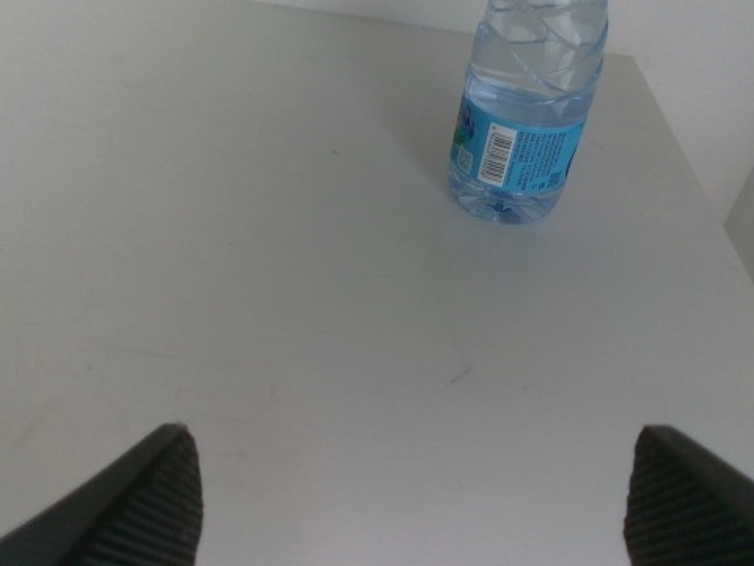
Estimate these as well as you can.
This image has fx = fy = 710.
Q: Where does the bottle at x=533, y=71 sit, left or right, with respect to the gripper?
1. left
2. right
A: 2
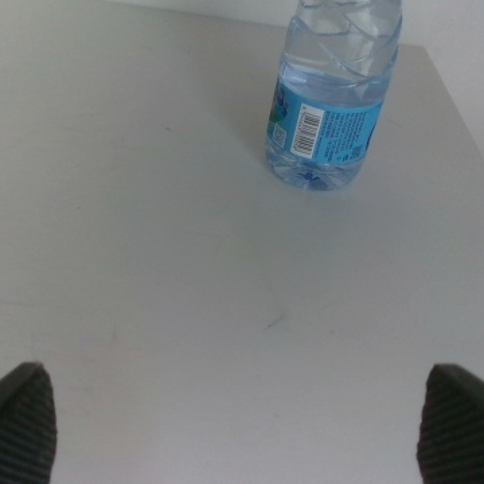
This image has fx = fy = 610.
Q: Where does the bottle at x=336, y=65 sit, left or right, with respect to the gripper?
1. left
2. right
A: 2
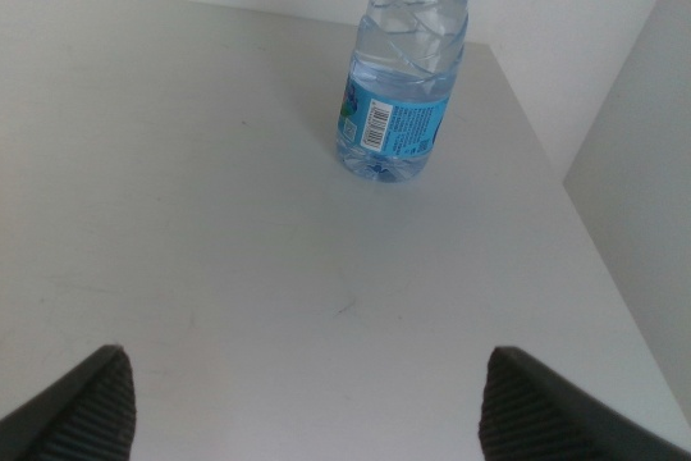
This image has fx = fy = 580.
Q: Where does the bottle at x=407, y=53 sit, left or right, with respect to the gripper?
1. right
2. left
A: 1
